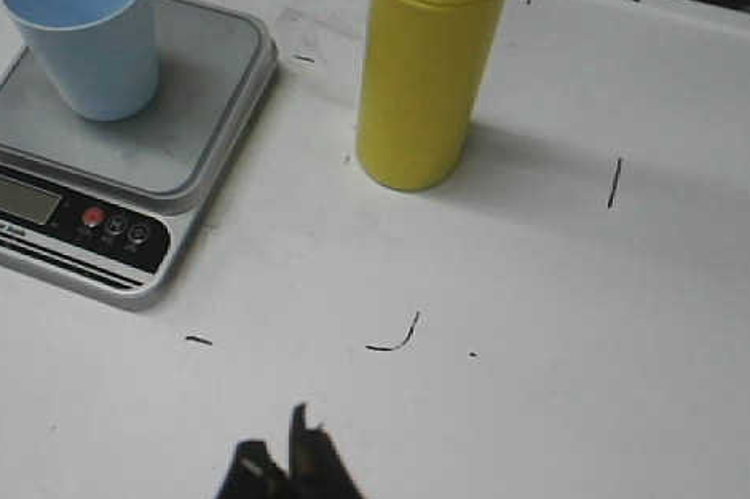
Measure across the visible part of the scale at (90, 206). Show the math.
Real size ≈ 14.9 cm
Edges: (2, 77), (215, 189)
Size in pixels = sqrt((215 - 2)^2 + (189 - 77)^2) = 241 px
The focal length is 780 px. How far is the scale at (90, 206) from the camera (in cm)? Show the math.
Distance from the camera = focal length * real size / size in pixels = 780 * 14.9 / 241 = 48.2 cm
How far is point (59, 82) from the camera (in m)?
0.428
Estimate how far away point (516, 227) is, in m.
0.459
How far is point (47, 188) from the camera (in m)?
0.455
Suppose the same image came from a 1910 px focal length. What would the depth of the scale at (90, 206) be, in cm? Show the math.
Distance from the camera = focal length * real size / size in pixels = 1910 * 14.9 / 241 = 118.1 cm
